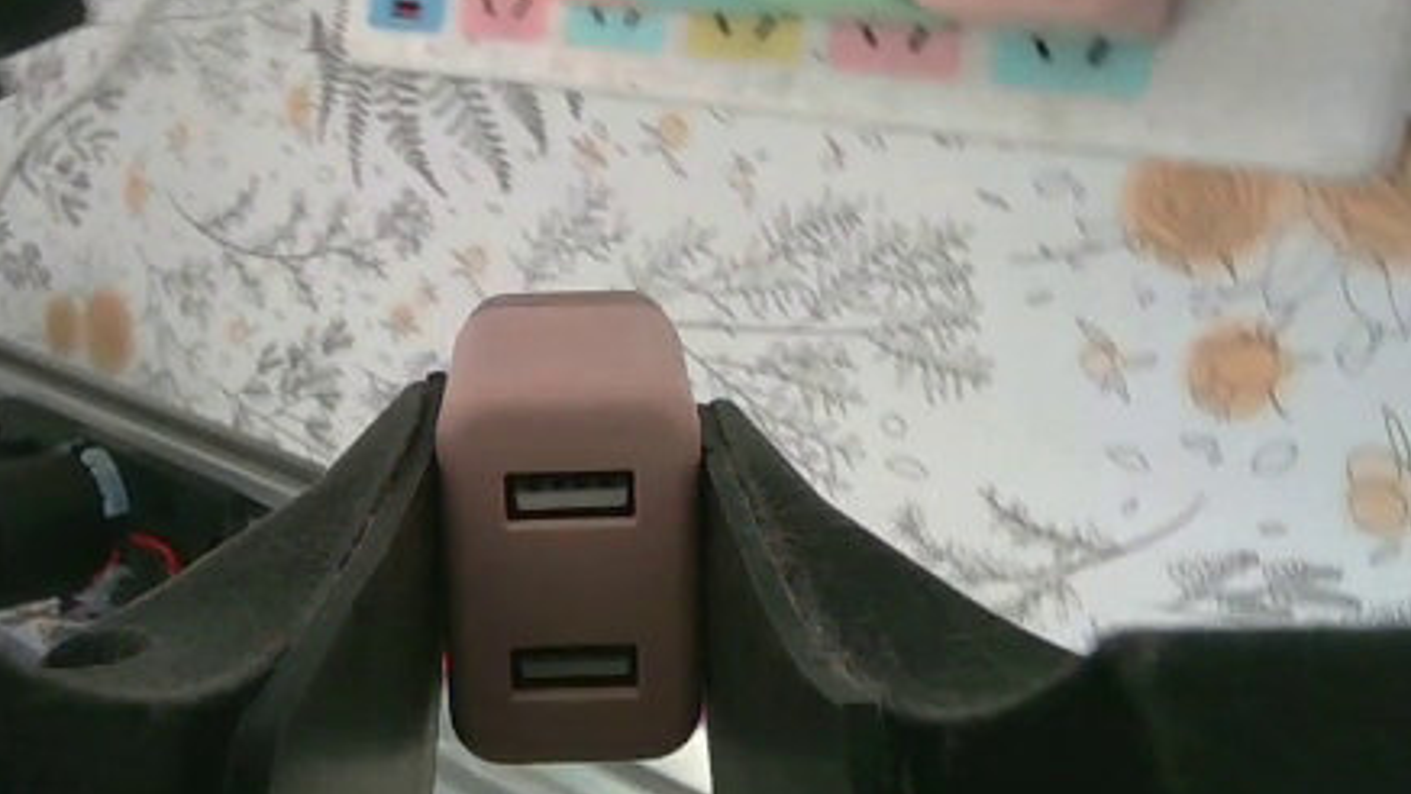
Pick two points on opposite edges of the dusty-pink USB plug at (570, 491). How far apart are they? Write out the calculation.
True span: about 5.0 cm
Endpoints: (564, 293), (580, 764)
Span in pixels = sqrt((580 - 564)^2 + (764 - 293)^2) = 471 px
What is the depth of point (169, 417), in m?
0.543
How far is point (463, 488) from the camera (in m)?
0.120
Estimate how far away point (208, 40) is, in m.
0.519
